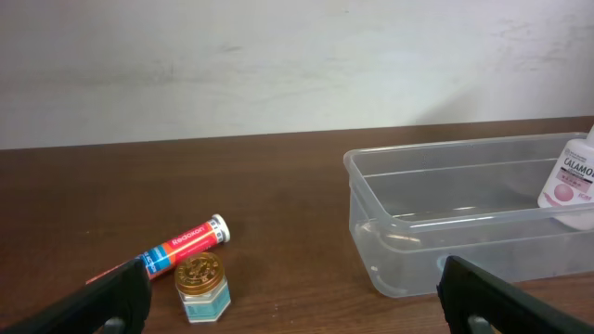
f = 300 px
Q1. Is the bottle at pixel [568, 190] within 31 centimetres of the gripper's fingertips by straight-line distance? Answer in JSON.
A1. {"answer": false}

Q2. To bring the bottle to the small gold-lidded jar, is the motion to the right or to the left in the image? Answer in JSON.
A2. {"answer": "left"}

Q3. The small gold-lidded jar doesn't move, so does the container at pixel [444, 195] have to travel farther from the camera or closer to the camera to get to it? Answer in JSON.
A3. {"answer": "closer"}

Q4. Given that the container at pixel [444, 195] won't move, must the bottle go left or right to reach it? Answer in JSON.
A4. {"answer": "left"}

Q5. Should the container at pixel [444, 195] go down or up in the frame in order to reach the small gold-lidded jar? Answer in JSON.
A5. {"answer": "down"}

